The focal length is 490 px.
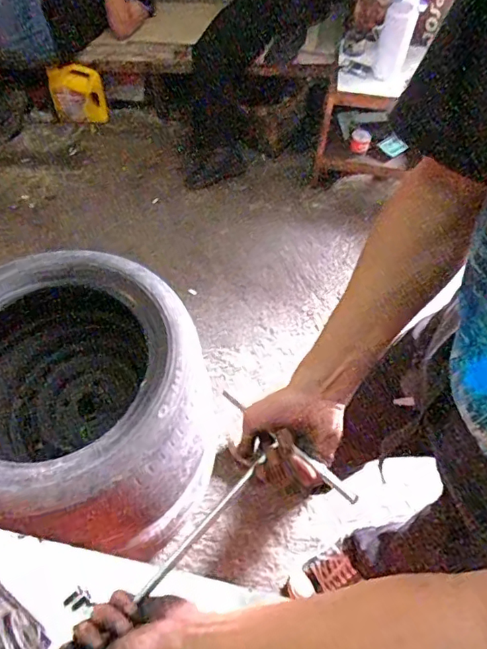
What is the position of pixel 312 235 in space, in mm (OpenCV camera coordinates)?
(250, -331, 1773)

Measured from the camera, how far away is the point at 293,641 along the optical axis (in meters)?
0.377

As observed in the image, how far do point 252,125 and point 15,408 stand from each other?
1.254 meters

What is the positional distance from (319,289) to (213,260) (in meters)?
0.391

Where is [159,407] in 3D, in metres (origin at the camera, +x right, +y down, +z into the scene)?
(-0.148, 0.141, 0.875)

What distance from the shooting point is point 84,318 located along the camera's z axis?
3.620ft

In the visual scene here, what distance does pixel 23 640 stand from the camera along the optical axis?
467mm

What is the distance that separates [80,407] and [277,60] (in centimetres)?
125.7

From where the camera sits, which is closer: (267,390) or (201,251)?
(267,390)

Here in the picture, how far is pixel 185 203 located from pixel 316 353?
54.23 inches

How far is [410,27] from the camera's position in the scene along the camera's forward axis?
138.7cm

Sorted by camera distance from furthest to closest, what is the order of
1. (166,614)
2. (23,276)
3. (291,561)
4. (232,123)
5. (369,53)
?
(232,123) > (369,53) > (291,561) > (23,276) > (166,614)

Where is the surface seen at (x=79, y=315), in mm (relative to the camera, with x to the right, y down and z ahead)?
(-373, -24, 1097)

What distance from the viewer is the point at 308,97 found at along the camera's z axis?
1.685 meters

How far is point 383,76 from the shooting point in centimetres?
147.3

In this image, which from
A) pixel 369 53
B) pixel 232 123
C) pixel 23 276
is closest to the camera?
pixel 23 276

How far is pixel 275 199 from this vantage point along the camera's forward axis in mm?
1827

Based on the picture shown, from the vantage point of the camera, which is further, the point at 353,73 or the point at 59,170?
the point at 59,170

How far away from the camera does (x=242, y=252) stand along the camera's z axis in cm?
176.2

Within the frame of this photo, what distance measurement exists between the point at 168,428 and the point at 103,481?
132 mm

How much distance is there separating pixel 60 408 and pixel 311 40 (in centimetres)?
137.4

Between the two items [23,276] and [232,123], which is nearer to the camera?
[23,276]

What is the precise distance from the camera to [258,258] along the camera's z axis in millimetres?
1739
